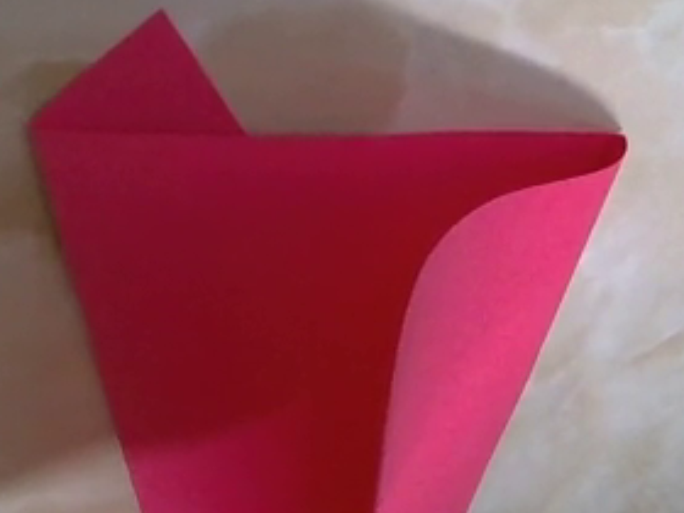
### Let me know the depth of the spot at pixel <243, 6>. Report lengths in millimeters. Leave out the unit.
83

### I wonder if the spot at pixel <626, 57> is further away from the camera than the spot at pixel <379, 84>.
Yep.

### depth of the spot at pixel <267, 370>
Report lengths in millimeters. Leave out the unit.
103

